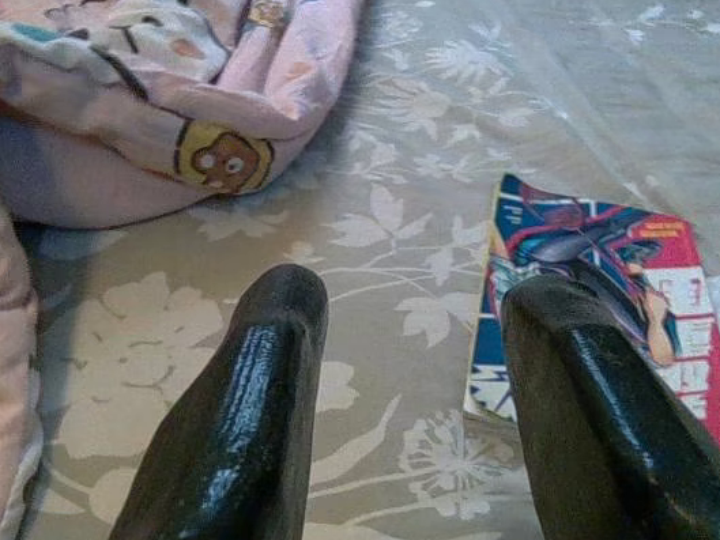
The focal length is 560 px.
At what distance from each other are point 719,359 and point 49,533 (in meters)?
0.350

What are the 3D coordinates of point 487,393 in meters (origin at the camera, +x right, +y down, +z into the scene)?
(0.067, 0.065, 0.284)

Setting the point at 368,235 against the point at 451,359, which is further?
the point at 368,235

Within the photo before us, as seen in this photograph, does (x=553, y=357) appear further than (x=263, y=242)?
No

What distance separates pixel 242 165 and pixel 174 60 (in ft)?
0.467

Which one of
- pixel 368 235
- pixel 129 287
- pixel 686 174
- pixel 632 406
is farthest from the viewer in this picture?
pixel 686 174

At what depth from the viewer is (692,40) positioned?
63.7 centimetres

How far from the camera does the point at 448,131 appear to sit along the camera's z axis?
477mm

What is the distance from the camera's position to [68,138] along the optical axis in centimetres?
32.1

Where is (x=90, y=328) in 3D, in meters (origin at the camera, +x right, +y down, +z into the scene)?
(-0.153, 0.033, 0.315)

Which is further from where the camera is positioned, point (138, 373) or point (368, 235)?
point (368, 235)

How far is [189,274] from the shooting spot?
1.147 ft

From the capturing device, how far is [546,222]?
1.264 ft

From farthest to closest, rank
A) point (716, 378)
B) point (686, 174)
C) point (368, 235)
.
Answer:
point (686, 174) > point (368, 235) > point (716, 378)

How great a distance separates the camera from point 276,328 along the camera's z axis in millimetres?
74

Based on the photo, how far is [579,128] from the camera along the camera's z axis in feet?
1.598

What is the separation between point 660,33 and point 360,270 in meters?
0.540

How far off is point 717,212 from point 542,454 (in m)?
0.421

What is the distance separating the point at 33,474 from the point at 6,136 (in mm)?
185

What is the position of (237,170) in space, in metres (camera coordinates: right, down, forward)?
(-0.081, -0.065, 0.366)

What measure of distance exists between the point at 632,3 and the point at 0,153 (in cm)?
73.2

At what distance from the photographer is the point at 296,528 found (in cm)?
7.4

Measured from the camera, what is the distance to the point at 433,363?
30.8 cm
